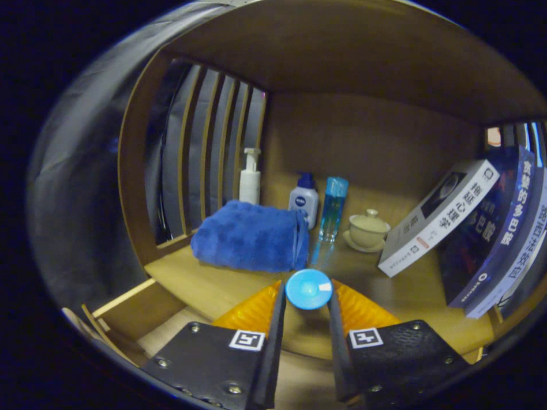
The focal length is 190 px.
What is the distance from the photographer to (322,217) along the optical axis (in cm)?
35.1

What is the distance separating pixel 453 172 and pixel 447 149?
0.269ft

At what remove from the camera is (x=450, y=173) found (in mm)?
234

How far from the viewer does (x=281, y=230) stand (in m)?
0.253

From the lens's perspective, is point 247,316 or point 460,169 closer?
point 247,316

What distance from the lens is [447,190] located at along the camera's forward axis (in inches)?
7.74

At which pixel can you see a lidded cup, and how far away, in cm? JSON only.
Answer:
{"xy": [367, 229], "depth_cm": 28.4}

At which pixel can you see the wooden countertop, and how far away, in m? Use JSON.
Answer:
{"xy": [210, 288], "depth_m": 0.212}

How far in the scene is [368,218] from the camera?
0.306 m

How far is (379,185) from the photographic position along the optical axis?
13.76 inches

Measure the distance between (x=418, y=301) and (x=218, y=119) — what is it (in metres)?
0.688

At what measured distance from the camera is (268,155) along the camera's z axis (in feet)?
1.495

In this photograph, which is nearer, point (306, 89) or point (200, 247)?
point (200, 247)

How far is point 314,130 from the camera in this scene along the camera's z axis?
38.6 centimetres

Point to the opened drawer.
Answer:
(132, 312)

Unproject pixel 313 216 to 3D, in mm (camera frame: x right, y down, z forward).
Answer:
(81, 27, 381)

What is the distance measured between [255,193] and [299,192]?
0.094m

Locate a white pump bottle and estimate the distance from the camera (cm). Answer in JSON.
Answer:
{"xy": [249, 178], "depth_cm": 38.8}

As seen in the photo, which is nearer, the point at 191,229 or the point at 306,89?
the point at 191,229

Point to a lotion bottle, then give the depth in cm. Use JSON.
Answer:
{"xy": [303, 199], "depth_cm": 37.4}

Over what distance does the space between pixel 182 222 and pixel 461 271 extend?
0.455 m

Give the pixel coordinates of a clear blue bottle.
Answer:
(333, 208)

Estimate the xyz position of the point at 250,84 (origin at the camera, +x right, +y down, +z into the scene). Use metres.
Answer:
(-0.066, -0.305, 0.336)
